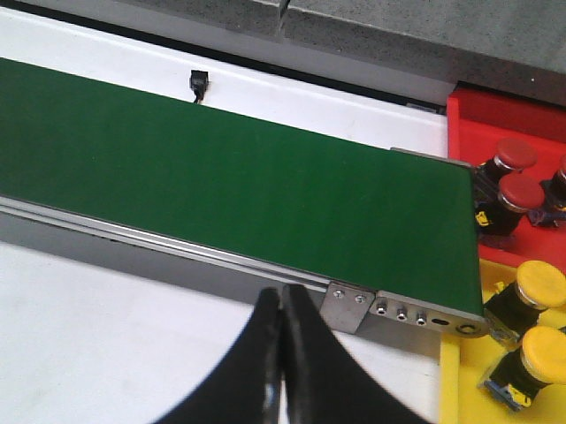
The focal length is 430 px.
[request] Based on the image, is the red button at <516, 152> more than 0.07 m across? Reply YES or NO.
[reply] NO
[request] With respect to the yellow tray at <466, 404>, what is the relative position of the yellow button at <541, 282> along the camera's left/right, up/down and forward/back axes?
[reply] 0.048 m right / 0.094 m up / 0.015 m back
[request] Is the red tray at <482, 117> farther from the camera or closer to it than the yellow button at <541, 282>?
[reply] farther
[request] In the image, going from the yellow button at <541, 282> to the red button at <516, 152>, is the direction up or down?
[reply] up
[request] To get to the yellow tray at <466, 404>, does the red tray at <482, 117> need to travel up or down in the frame?
[reply] down
